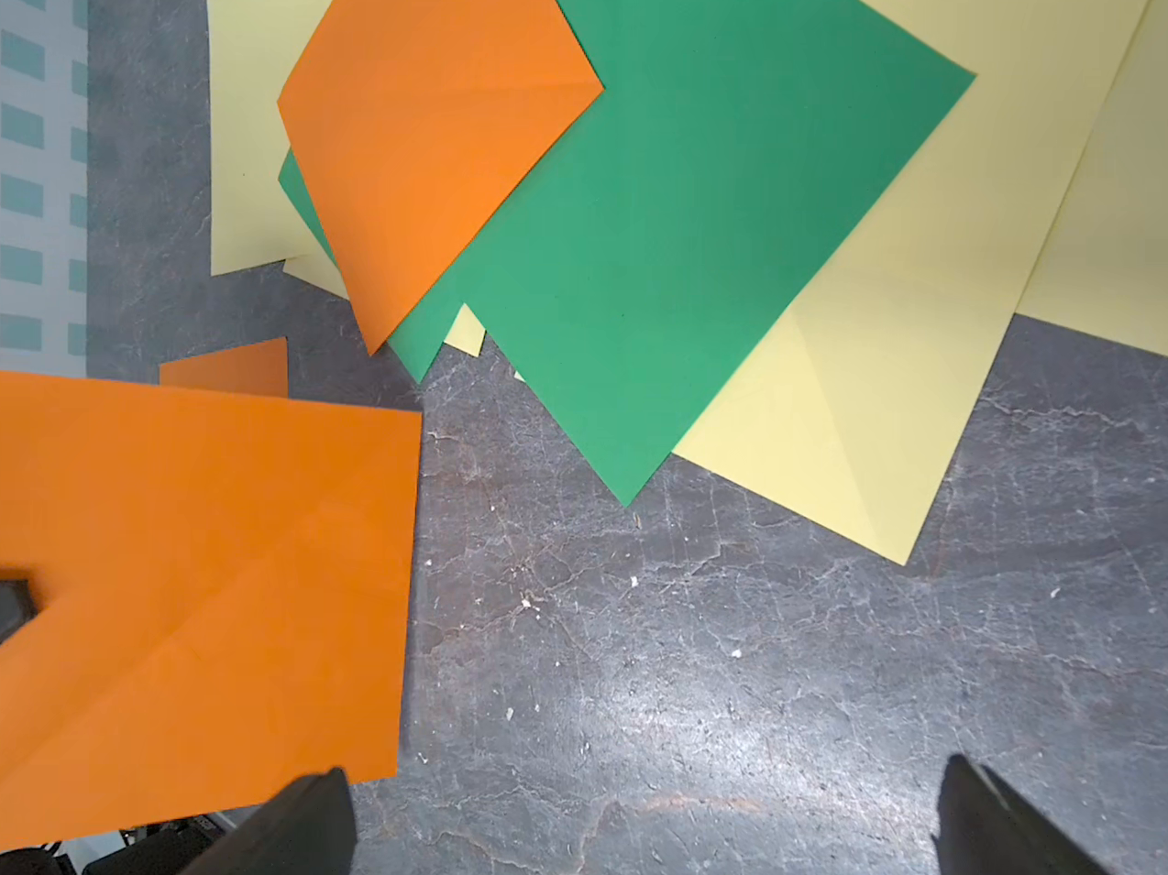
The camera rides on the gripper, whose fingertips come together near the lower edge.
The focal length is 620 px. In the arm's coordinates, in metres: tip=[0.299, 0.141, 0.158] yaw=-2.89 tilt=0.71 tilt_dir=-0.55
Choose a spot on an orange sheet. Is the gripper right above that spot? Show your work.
Orange sheet: pixel (441, 82)
Where the gripper would land: (849, 635)
Error right in the picture: about -0.205 m
Error up in the picture: about 0.249 m
Picture right, in the arm's axes = (cos(yaw), sin(yaw)) = (cos(-2.89), sin(-2.89)) = (-0.969, -0.249)
Picture up, in the arm's axes = (-sin(yaw), cos(yaw)) = (0.249, -0.969)
Move = error right * picture right + error up * picture up = -0.205 * (-0.969, -0.249) + 0.249 * (0.249, -0.969) = (0.261, -0.190) m
New position = tip + move = (0.299, 0.141) + (0.261, -0.190) = (0.560, -0.049) m
Length of the move = sqrt(0.261^2 + (-0.190)^2) = 0.323 m
Lined up (within 0.02 m)? 0.323 >= 0.02, so no
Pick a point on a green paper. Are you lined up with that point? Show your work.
Green paper: pixel (771, 101)
Where the gripper would land: (849, 635)
Error right in the picture: about -0.026 m
Error up in the picture: about 0.186 m
Picture right, in the arm's axes = (cos(yaw), sin(yaw)) = (cos(-2.89), sin(-2.89)) = (-0.969, -0.249)
Picture up, in the arm's axes = (-sin(yaw), cos(yaw)) = (0.249, -0.969)
Move = error right * picture right + error up * picture up = -0.026 * (-0.969, -0.249) + 0.186 * (0.249, -0.969) = (0.072, -0.174) m
New position = tip + move = (0.299, 0.141) + (0.072, -0.174) = (0.371, -0.033) m
Length of the move = sqrt(0.072^2 + (-0.174)^2) = 0.188 m
Lined up (within 0.02 m)? 0.188 >= 0.02, so no
